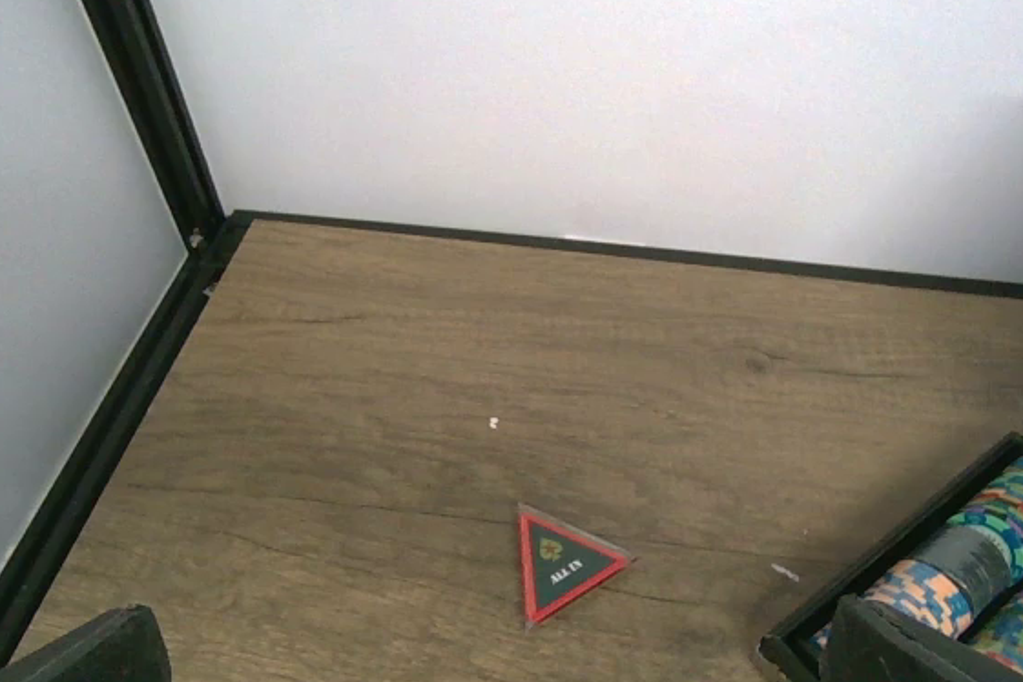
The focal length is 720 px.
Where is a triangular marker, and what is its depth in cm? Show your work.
Pixel: (568, 562)
Endpoints: (522, 565), (629, 557)
Apparent span = sqrt((629 - 522)**2 + (565 - 557)**2) = 107 px
True span ~ 5.7 cm
Depth = focal length * true span / apparent span = 720 * 5.7 / 107 = 38.4 cm
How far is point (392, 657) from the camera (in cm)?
35.0
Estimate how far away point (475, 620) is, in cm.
36.1
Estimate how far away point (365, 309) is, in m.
0.498
